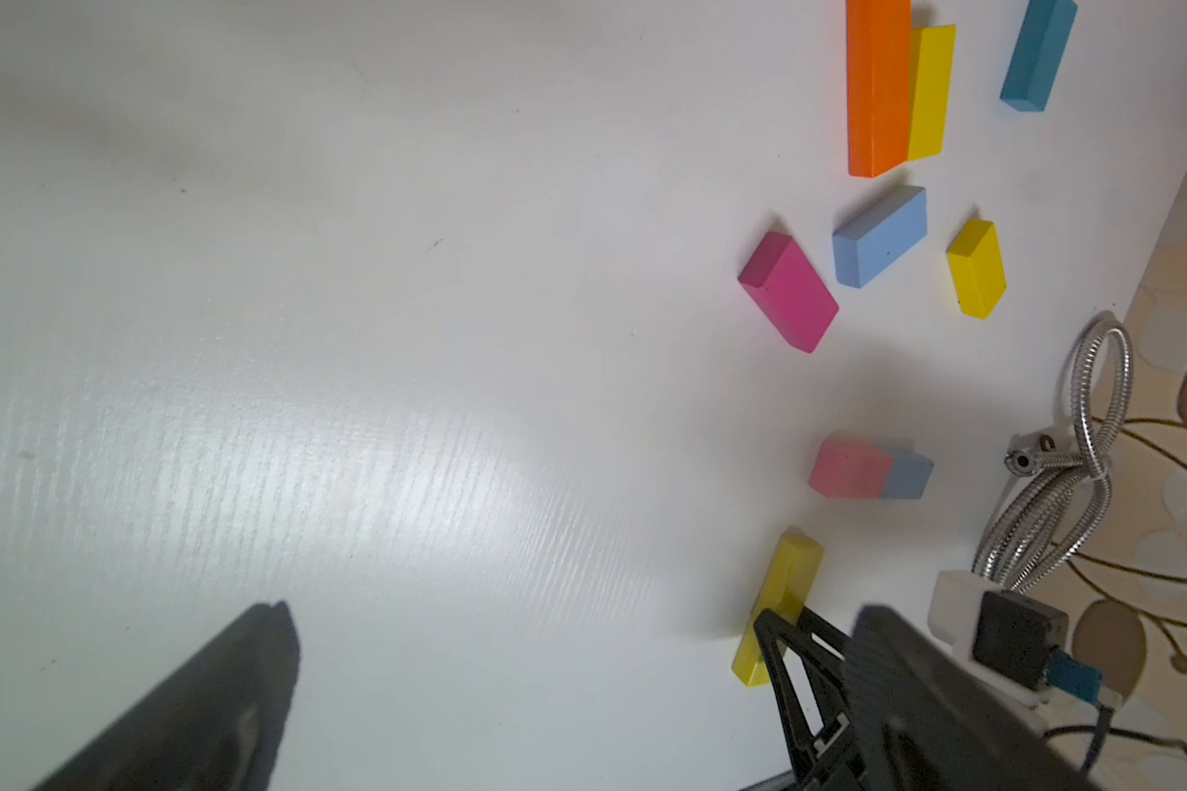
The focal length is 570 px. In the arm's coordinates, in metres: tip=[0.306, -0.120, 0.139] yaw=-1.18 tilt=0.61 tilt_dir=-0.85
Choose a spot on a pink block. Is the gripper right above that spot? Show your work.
Pink block: at (782, 282)
Where the gripper would land: (371, 379)
Error right in the image ≈ 0.186 m
Error up in the image ≈ 0.011 m
Image right, in the arm's axes = (cos(yaw), sin(yaw)) = (cos(-1.18), sin(-1.18)) = (0.381, -0.925)
Image up, in the arm's axes = (-sin(yaw), cos(yaw)) = (0.925, 0.381)
Move = error right · image right + error up · image up = 0.186 · (0.381, -0.925) + 0.011 · (0.925, 0.381) = (0.081, -0.168) m
Goal = tip + move = (0.306, -0.120) + (0.081, -0.168) = (0.387, -0.288) m
Distance to move = √(0.081² + (-0.168)²) = 0.187 m
Lined up (within 0.02 m)? 0.187 ≥ 0.02, so no
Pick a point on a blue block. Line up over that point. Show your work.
Blue block: at (1050, 14)
Where the gripper would land: (371, 379)
Error right in the image ≈ 0.392 m
Error up in the image ≈ 0.137 m
Image right, in the arm's axes = (cos(yaw), sin(yaw)) = (cos(-1.18), sin(-1.18)) = (0.381, -0.925)
Image up, in the arm's axes = (-sin(yaw), cos(yaw)) = (0.925, 0.381)
Move = error right · image right + error up · image up = 0.392 · (0.381, -0.925) + 0.137 · (0.925, 0.381) = (0.276, -0.310) m
Goal = tip + move = (0.306, -0.120) + (0.276, -0.310) = (0.582, -0.430) m
Distance to move = √(0.276² + (-0.310)²) = 0.415 m
Lined up already (within 0.02 m)? 0.415 ≥ 0.02, so no
